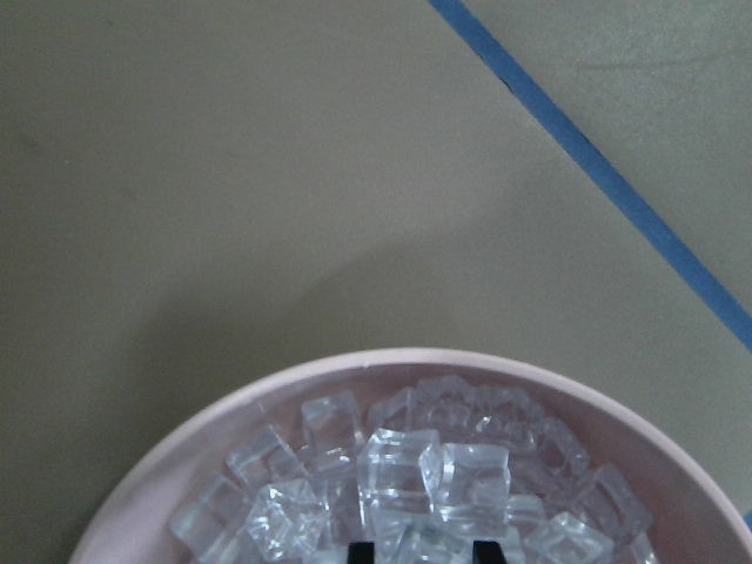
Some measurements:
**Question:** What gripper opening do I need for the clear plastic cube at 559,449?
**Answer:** Probably around 0.5 in.

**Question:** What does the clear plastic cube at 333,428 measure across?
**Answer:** Something like 0.8 in.

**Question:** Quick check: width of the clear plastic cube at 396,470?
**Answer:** Just about 1.1 in.

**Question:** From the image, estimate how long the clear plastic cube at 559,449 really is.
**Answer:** 0.8 in, roughly.

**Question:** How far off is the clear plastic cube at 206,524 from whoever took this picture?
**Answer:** Maybe 7.3 in.

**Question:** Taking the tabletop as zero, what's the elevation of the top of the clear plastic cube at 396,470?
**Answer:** It reaches 2.2 in.

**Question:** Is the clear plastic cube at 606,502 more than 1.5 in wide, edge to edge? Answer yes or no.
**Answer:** No

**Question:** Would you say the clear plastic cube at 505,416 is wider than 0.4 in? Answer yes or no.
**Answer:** Yes

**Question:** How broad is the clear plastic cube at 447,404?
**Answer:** It measures about 0.8 in.

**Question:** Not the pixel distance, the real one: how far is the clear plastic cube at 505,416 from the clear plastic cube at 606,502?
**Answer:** About 1.7 in.

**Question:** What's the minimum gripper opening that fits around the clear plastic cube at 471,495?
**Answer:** Around 1.0 in, I'd say.

